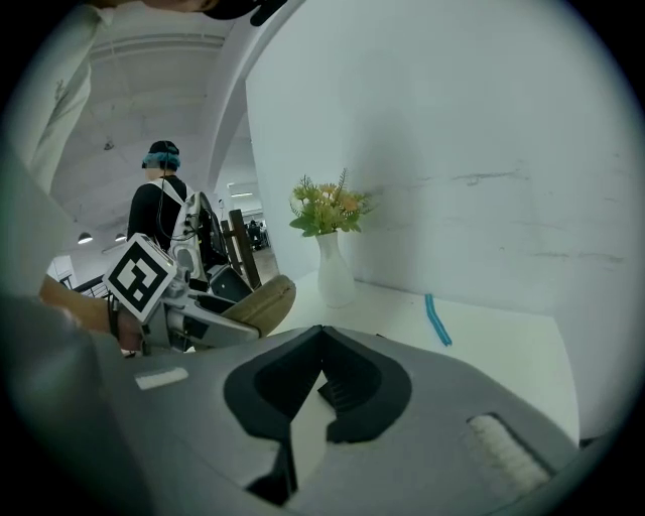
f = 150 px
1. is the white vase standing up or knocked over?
The vase is standing upright on the white surface.
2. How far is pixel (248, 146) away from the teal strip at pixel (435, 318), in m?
4.532
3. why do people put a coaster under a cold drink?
It keeps condensation from leaving a ring on the table.
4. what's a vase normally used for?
holding and displaying flowers
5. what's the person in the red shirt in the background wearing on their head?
The shirt is black, not red; they have a dark cap on.
